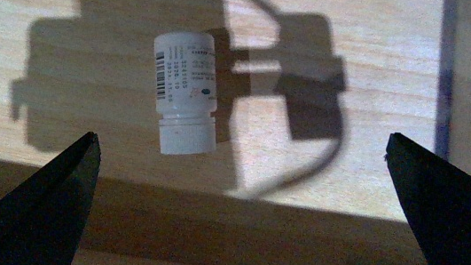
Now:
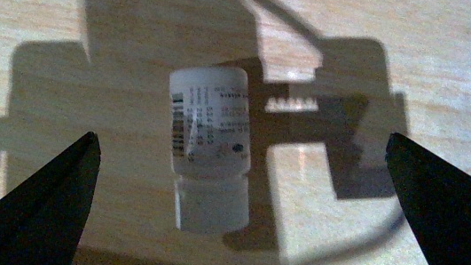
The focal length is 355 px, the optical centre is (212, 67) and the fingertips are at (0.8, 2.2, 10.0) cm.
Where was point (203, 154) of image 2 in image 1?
[180, 96]
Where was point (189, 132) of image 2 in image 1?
[168, 80]
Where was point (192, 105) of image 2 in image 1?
[171, 60]
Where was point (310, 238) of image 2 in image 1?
[265, 166]
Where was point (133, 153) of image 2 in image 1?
[127, 103]
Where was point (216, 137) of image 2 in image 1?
[189, 82]
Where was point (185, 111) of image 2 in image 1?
[166, 64]
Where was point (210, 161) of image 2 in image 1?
[185, 100]
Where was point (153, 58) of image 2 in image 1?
[140, 29]
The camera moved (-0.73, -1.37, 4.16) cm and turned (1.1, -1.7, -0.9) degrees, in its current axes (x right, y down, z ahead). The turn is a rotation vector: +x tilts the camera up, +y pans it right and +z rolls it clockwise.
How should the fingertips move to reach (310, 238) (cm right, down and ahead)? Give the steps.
In image 1: (265, 166)
Lens distortion: small
Corrected for the turn = (265, 166) rotated by (-1.1, 1.7, 0.9) degrees = (275, 175)
Shift in y = 175 - 238 = -63 px
Pixels from centre = 175 - 67 = 108 px
Depth = (focal length * move down - pixels from centre * move ahead) / shift = (355 * (-1.37) - 108 * 4.16) / (-63) = (-486.35 - 449.28) / (-63) = -935.63 / (-63) = 14.9 cm
Right of the camera = (x - centre x) * depth / focal length = (310 - 212) * 14.9 / 355 = 4.1 cm
Down from the camera = (y - centre y) * depth / focal length = (238 - 67) * 14.9 / 355 = 7.2 cm
Offset = (right, down, depth) - fingertips = (4.1, 7.2, 14.9) - (0.8, 2.2, 10.0) = (3.3, 5.0, 4.9) cm
If I closed now, would that point be between the fingertips? no
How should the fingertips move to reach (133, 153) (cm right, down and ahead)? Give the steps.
In image 1: (127, 103)
Lens distortion: small
Corrected for the turn = (127, 103) rotated by (-1.1, 1.7, 0.9) degrees = (137, 108)
Shift in y = 108 - 153 = -45 px
Pixels from centre = 108 - 67 = 41 px
Depth = (focal length * move down - pixels from centre * move ahead) / shift = (355 * (-1.37) - 41 * 4.16) / (-45) = (-486.35 - 170.56) / (-45) = -656.91 / (-45) = 14.6 cm
Right of the camera = (x - centre x) * depth / focal length = (133 - 212) * 14.6 / 355 = -3.2 cm
Down from the camera = (y - centre y) * depth / focal length = (153 - 67) * 14.6 / 355 = 3.5 cm
Offset = (right, down, depth) - fingertips = (-3.2, 3.5, 14.6) - (0.8, 2.2, 10.0) = (-4.0, 1.3, 4.6) cm
If I closed now, would that point be between the fingertips? no
